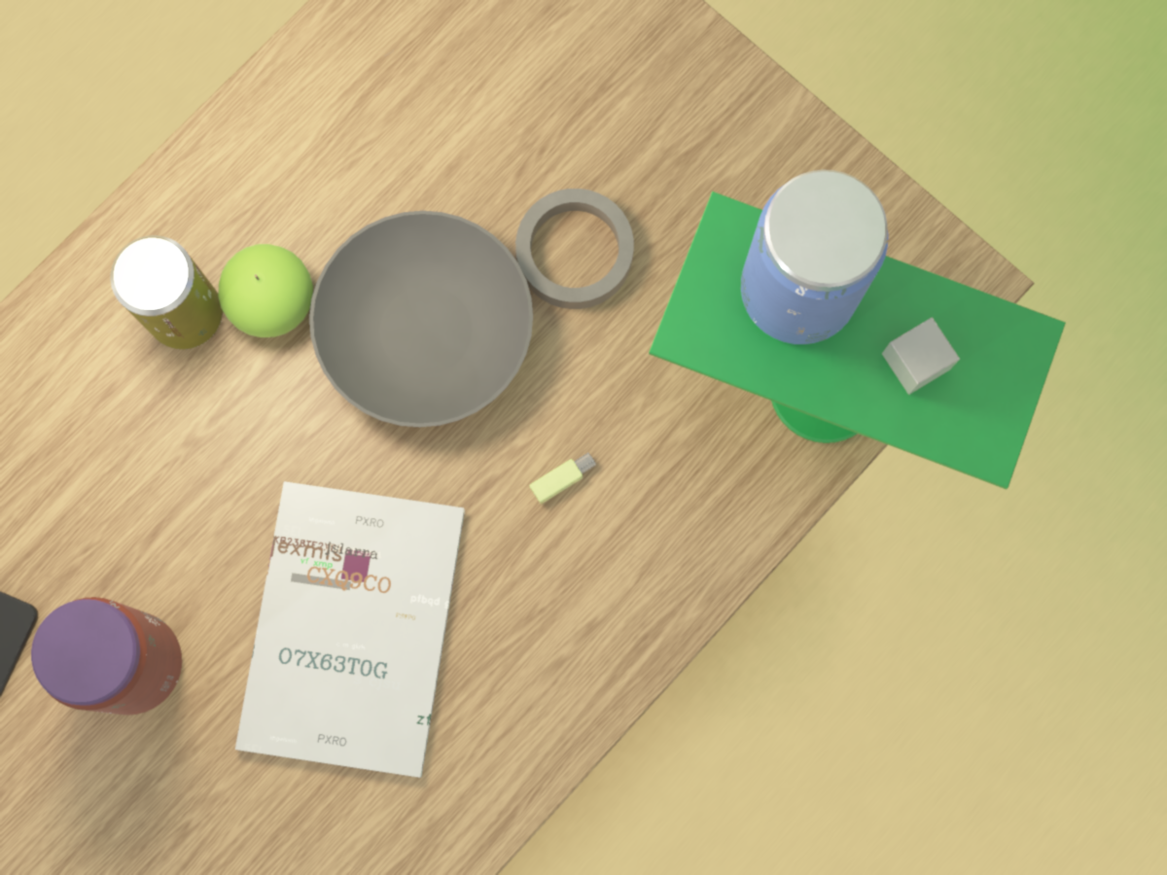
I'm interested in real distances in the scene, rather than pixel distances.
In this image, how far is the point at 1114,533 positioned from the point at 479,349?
3.582ft

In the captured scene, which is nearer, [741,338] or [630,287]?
[741,338]

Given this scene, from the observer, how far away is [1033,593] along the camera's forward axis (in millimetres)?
2226

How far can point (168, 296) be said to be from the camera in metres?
1.379

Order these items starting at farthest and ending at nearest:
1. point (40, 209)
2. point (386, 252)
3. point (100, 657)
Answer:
1. point (40, 209)
2. point (386, 252)
3. point (100, 657)

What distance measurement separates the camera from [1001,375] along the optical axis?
4.281 feet

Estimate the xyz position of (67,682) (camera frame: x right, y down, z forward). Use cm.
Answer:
(-38.3, 18.2, 129.9)

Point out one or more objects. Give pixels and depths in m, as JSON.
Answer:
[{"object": "bowl", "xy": [421, 318], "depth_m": 1.497}, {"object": "book", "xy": [351, 629], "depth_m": 1.440}]

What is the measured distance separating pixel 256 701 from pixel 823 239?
61.1 centimetres

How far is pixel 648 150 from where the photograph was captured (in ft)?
5.019

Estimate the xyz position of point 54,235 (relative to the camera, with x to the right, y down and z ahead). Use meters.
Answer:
(-0.699, -0.267, 2.313)

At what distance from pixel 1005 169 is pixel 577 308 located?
1.035 metres

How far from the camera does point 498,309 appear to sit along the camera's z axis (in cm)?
148.8

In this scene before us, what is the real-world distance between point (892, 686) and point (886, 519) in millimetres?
213

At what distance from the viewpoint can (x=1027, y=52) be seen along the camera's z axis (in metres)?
2.362

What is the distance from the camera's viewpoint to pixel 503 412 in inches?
58.50

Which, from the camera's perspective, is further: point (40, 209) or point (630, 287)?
point (40, 209)

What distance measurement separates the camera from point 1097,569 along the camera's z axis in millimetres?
2232
